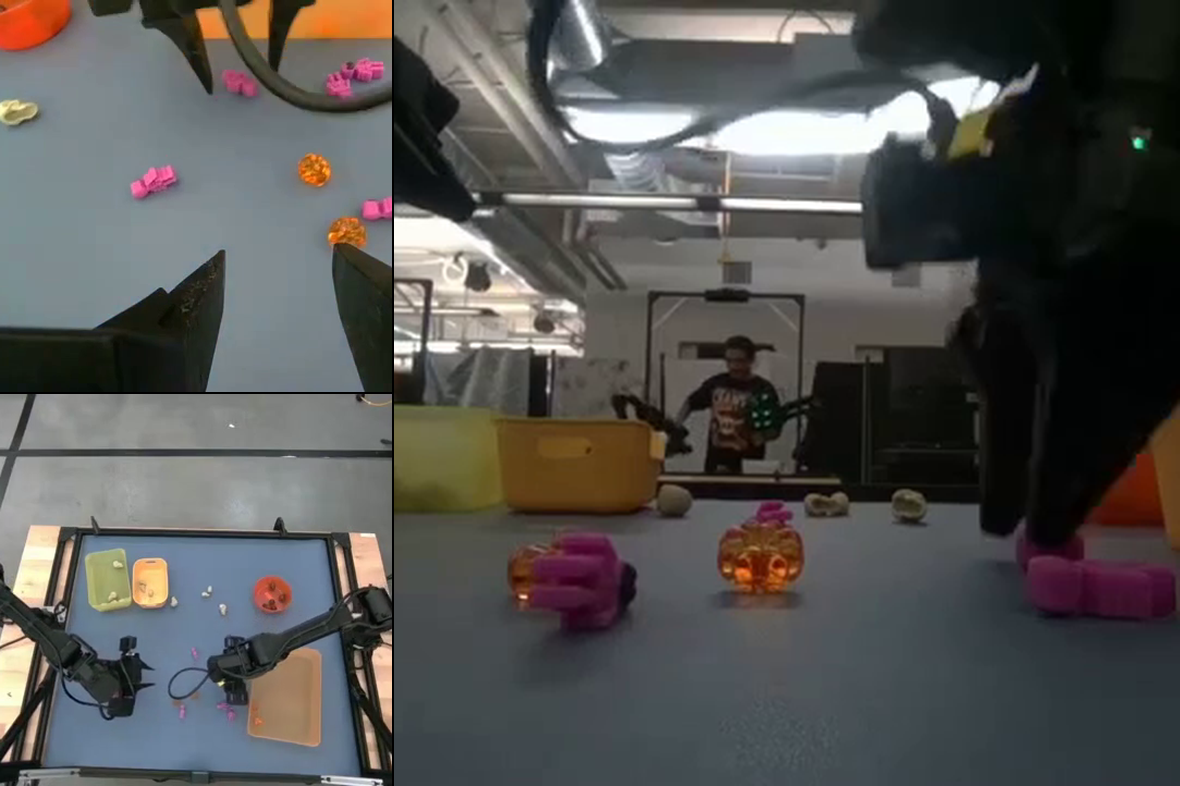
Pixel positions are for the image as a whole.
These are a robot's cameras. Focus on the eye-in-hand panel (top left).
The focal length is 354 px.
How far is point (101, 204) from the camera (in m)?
0.27
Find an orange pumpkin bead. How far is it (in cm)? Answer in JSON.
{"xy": [346, 231], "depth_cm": 22.2}
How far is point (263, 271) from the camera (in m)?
0.23
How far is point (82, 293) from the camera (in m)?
0.23
